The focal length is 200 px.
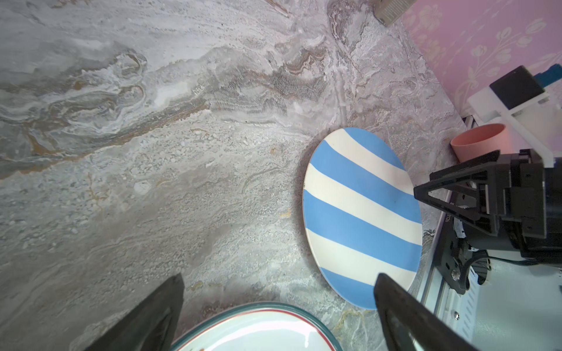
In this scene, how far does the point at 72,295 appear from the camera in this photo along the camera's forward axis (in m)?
0.123

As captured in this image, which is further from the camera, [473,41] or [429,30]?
[429,30]

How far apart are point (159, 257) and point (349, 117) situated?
26.8 centimetres

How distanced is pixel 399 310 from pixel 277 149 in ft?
0.536

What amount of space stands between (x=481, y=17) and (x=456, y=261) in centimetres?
45.7

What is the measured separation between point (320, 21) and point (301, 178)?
236mm

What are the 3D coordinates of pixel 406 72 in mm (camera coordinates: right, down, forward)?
(250, -184, 388)

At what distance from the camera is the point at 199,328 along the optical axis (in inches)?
5.10

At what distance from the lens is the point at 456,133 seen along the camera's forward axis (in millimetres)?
431

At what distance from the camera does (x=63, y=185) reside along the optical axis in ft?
0.433

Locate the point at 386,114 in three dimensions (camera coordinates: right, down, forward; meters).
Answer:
(0.177, -0.089, 0.325)

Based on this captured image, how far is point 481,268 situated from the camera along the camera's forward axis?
35.2 centimetres

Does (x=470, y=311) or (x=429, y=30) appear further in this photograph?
(x=429, y=30)

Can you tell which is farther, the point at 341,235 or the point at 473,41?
the point at 473,41

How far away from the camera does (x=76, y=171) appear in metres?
0.137

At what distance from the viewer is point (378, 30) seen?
373 mm

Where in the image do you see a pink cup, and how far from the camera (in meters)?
(477, 145), 0.350 meters

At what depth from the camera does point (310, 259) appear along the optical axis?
205 mm
